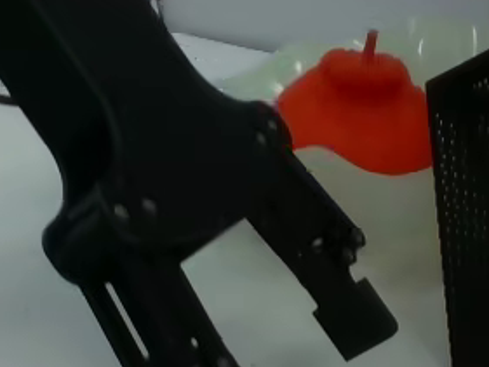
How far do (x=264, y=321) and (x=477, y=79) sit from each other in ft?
0.46

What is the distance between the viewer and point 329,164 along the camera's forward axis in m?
0.43

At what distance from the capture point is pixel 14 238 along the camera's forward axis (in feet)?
1.84

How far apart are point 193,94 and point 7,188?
1.272 ft

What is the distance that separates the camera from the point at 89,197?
0.26 meters

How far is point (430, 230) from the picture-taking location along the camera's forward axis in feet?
1.48

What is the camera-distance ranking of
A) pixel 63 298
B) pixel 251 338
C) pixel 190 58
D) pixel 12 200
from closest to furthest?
pixel 251 338
pixel 63 298
pixel 12 200
pixel 190 58

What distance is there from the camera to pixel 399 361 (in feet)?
1.28

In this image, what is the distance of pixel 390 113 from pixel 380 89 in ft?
0.04

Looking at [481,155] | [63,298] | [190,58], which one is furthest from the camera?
[190,58]

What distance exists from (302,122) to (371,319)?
0.19 m

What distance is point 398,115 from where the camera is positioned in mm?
502

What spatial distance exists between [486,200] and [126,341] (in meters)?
0.12

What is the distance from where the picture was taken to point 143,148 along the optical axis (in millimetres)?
259

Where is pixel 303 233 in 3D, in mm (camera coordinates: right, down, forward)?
(18, 16, 324)

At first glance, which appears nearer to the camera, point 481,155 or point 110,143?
point 110,143

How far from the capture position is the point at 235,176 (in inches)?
10.67

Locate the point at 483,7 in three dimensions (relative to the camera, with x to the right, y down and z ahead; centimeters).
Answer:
(14.2, -10.4, 64.2)

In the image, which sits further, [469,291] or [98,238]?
[469,291]

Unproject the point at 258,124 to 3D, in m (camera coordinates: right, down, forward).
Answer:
(0.004, -0.016, 0.283)

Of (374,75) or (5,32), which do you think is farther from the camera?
(374,75)

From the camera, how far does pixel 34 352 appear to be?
441 mm

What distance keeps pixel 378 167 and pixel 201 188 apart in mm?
241
